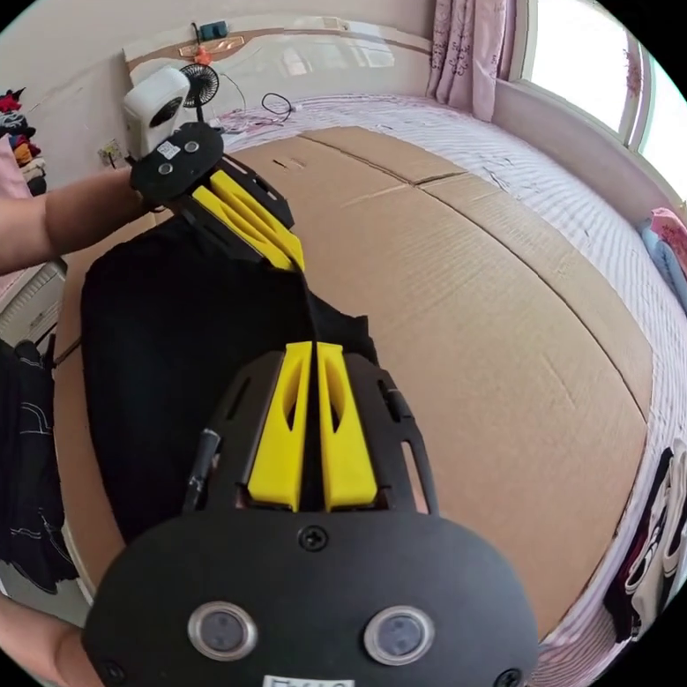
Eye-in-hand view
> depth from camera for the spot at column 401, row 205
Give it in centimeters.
52.3cm.
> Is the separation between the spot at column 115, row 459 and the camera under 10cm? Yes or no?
No.
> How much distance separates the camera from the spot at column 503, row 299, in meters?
0.395m.
